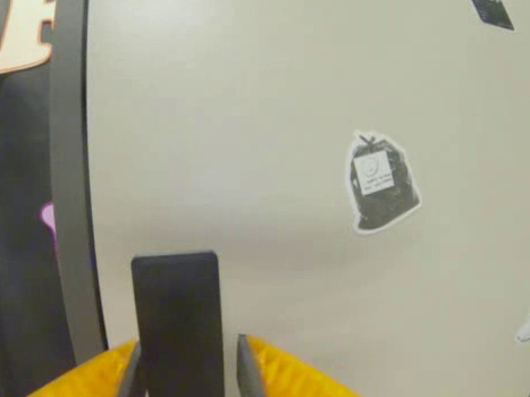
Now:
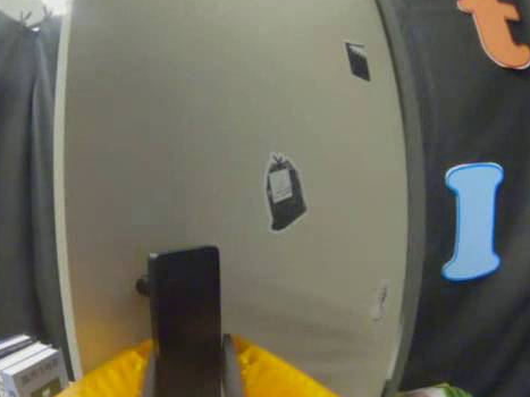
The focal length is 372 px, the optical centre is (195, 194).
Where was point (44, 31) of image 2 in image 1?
out of view
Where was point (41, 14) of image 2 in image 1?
out of view
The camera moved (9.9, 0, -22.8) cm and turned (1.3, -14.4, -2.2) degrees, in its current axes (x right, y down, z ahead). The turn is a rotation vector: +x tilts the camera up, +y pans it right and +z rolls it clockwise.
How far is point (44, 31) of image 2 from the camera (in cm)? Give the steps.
Same point in image 1: out of view, so can't triangulate
Depth by eye ~ 105.1 cm
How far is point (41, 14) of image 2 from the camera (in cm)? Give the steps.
Same point in image 1: out of view, so can't triangulate
Depth by eye ~ 105.2 cm
